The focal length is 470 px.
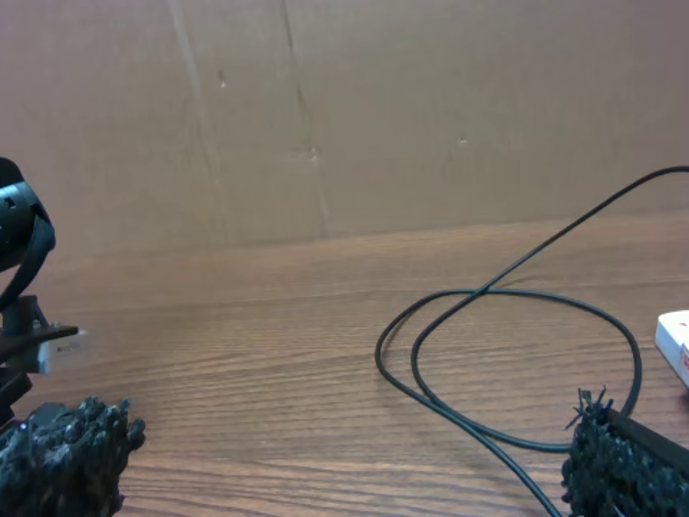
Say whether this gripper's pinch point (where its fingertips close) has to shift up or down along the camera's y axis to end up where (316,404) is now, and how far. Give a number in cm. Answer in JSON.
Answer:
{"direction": "down", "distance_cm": 8.0}

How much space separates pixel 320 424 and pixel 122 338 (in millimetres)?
276

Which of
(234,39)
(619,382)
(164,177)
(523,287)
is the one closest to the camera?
(619,382)

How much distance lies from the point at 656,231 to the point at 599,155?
0.365 feet

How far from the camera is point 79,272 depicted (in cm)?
70.2

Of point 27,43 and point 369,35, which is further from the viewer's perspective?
point 27,43

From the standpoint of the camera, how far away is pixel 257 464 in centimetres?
32.2

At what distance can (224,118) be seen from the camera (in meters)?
0.616

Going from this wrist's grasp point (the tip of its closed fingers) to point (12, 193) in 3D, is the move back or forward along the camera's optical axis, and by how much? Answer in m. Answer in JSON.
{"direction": "forward", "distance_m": 0.185}

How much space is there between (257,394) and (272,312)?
12.6cm

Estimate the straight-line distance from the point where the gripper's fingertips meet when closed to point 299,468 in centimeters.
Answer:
24.5

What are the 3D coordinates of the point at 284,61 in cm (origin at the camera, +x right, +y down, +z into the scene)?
(-7.3, -24.3, 57.3)

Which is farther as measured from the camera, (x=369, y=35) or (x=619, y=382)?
(x=369, y=35)

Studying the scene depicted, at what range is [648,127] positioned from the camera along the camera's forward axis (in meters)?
0.531

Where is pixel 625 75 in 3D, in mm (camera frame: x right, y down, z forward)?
(317, -206, 514)

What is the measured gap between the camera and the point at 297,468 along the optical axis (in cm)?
31.4

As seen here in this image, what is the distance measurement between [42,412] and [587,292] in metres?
0.452

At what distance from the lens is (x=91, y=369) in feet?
1.516

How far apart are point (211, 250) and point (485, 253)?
391 mm

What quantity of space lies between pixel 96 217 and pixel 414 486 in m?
0.632

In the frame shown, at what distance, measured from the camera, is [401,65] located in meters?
0.552

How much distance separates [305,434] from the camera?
340mm

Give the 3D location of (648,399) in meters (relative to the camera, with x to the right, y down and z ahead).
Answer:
(0.207, 0.097, 0.312)

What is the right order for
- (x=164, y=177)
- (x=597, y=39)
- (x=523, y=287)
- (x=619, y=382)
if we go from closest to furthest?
1. (x=619, y=382)
2. (x=523, y=287)
3. (x=597, y=39)
4. (x=164, y=177)

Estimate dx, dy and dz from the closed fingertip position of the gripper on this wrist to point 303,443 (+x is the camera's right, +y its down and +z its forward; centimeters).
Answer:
(-3.1, 9.7, 23.7)

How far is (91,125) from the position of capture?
0.652 meters

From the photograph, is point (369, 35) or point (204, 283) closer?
point (369, 35)
